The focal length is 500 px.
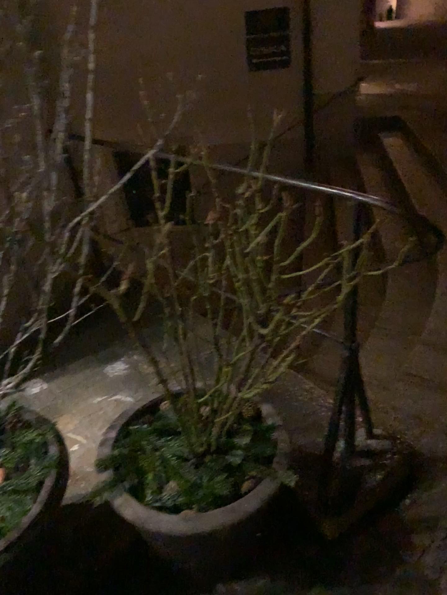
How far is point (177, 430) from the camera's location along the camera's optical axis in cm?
132

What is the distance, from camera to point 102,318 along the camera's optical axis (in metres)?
2.48

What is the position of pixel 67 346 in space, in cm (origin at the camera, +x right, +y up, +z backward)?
(-72, -26, -229)

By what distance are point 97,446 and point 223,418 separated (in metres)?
0.69

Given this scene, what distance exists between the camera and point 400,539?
145 centimetres

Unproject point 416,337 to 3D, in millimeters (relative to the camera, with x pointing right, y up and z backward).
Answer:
(1035, -245, -2643)

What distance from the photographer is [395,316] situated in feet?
10.2

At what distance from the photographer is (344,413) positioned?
1.62 metres

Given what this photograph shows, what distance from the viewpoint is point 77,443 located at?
151 centimetres

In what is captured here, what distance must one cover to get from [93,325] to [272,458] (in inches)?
56.4

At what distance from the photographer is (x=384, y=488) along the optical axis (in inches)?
61.9

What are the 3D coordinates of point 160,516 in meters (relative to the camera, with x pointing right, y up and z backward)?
(-0.14, -0.51, -1.13)

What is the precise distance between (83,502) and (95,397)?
79 cm

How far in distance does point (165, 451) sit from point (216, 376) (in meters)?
0.26

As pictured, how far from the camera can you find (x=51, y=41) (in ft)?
3.28

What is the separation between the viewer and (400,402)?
87.0 inches
